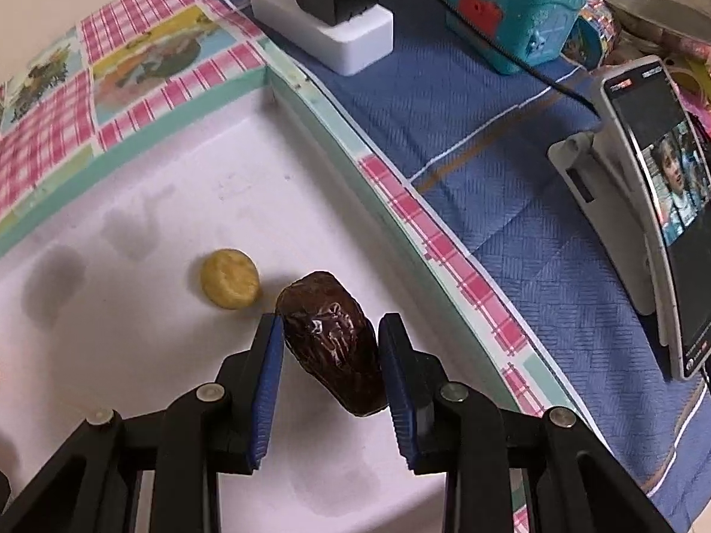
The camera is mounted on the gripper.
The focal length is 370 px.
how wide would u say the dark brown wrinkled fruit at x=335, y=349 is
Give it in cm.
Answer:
Looks like 2.7 centimeters.
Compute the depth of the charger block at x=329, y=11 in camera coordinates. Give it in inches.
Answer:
Approximately 7.5 inches.
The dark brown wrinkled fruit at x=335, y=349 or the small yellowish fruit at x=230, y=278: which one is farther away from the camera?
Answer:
The small yellowish fruit is the farther one.
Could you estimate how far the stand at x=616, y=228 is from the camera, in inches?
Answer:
Maybe 6.0 inches.
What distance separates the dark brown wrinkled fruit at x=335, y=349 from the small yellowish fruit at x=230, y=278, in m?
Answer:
Approximately 0.055 meters.
